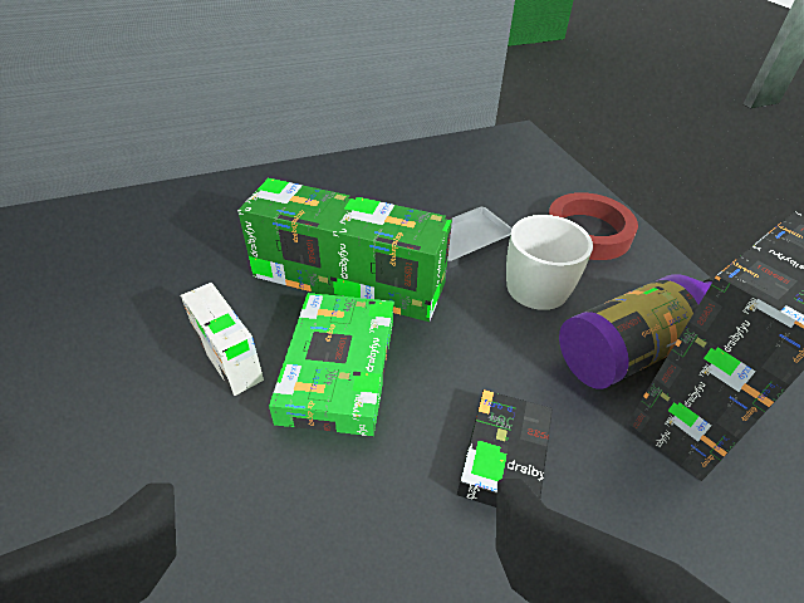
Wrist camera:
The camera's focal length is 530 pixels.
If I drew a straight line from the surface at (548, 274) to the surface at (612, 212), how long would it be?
8.1 in

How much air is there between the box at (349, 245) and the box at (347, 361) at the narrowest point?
0.4 in

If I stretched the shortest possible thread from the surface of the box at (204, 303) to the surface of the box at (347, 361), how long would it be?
0.9 in

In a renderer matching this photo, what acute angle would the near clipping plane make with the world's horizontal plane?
45 degrees

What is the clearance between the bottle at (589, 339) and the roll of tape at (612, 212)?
3.3 in

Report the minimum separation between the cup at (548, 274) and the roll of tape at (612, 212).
1.6 in

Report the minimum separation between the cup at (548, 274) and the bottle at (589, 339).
1.5 in

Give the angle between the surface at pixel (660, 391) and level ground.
90 degrees

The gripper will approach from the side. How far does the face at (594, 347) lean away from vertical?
0 degrees

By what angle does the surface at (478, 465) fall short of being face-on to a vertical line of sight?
0 degrees

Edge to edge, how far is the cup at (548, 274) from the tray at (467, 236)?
1.6 in

